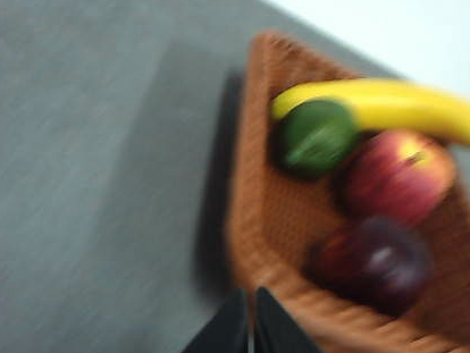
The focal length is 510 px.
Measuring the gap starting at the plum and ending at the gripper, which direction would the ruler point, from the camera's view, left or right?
left

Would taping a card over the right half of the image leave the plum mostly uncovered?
no

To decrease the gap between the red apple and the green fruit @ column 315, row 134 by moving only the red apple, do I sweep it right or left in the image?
left

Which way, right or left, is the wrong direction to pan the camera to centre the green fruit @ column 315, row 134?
left

